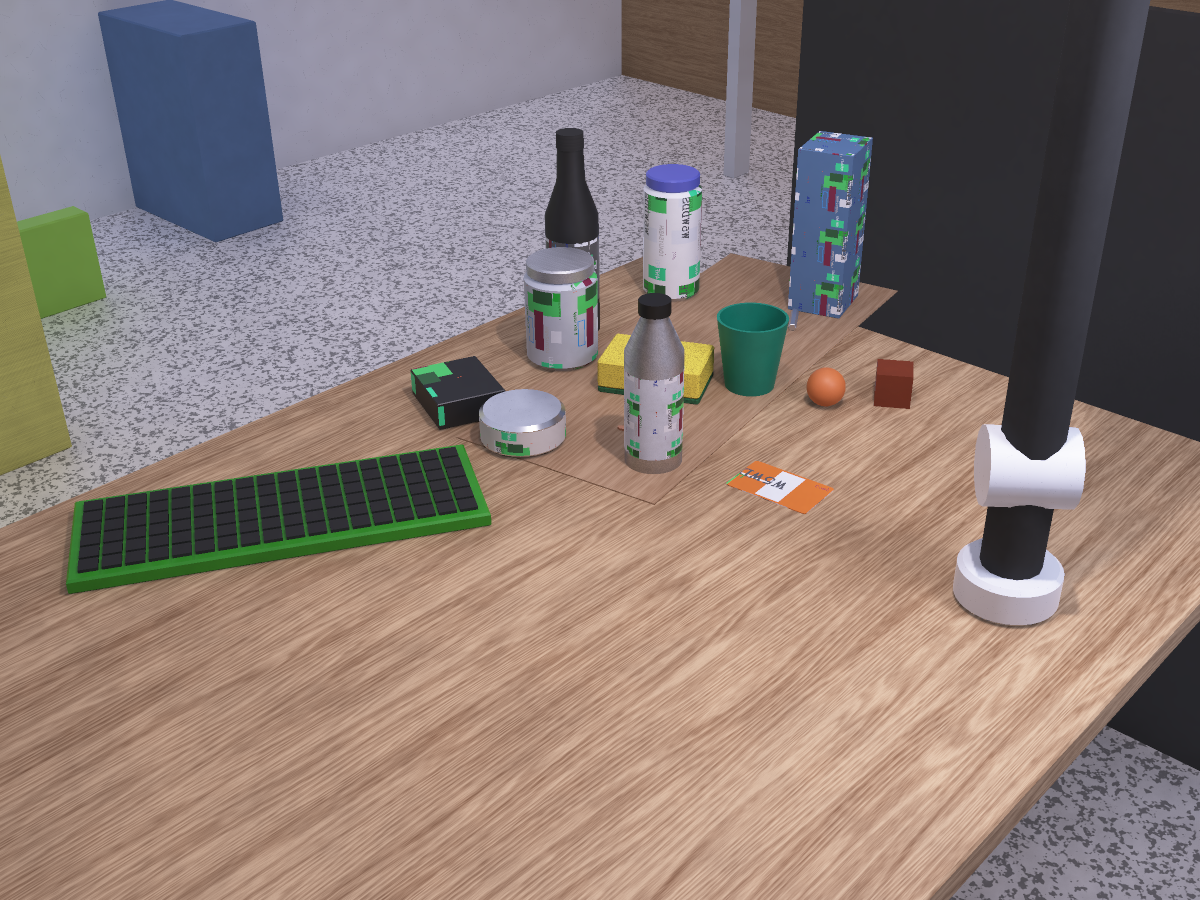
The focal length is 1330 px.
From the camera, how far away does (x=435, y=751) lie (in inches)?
36.87

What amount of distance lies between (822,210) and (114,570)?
84.9 cm

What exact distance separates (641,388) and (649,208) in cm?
40.6

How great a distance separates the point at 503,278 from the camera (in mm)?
3360

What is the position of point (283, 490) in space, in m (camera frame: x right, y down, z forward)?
(-0.288, 0.037, 1.208)

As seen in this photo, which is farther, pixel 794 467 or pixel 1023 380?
pixel 794 467

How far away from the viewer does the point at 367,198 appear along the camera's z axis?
3.89 metres

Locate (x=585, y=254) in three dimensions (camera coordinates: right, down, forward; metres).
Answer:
(-0.016, -0.210, 1.423)

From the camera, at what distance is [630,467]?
1.26 m

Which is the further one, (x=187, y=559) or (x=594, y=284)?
(x=594, y=284)

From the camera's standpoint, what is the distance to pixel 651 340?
1194mm

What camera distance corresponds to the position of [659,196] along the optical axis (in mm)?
1532

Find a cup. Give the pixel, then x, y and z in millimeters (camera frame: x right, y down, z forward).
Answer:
(751, 348), at (154, -103, 1350)

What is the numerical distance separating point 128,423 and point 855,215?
5.785 feet

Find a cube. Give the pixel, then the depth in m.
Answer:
[893, 383], 1.351 m

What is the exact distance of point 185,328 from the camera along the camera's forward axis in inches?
122.95

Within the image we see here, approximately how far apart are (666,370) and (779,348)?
208mm

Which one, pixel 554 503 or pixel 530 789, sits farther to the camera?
pixel 554 503

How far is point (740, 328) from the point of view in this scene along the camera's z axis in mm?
1408
